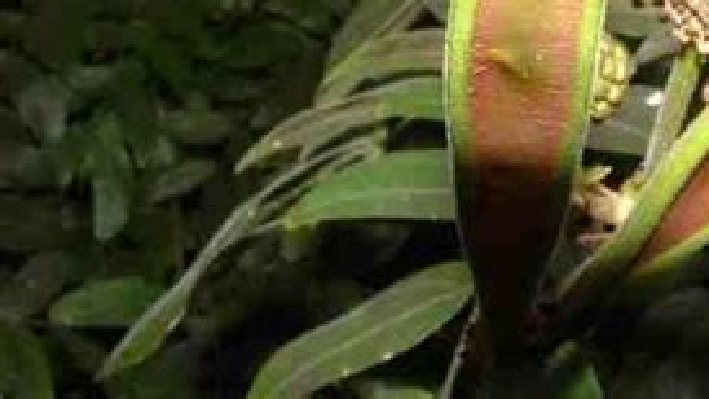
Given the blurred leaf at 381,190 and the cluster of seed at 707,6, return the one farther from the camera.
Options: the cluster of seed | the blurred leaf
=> the blurred leaf
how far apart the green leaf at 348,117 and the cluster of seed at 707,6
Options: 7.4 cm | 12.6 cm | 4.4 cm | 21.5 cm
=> 12.6 cm
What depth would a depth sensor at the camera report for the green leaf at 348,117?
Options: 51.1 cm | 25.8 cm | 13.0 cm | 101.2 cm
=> 51.1 cm
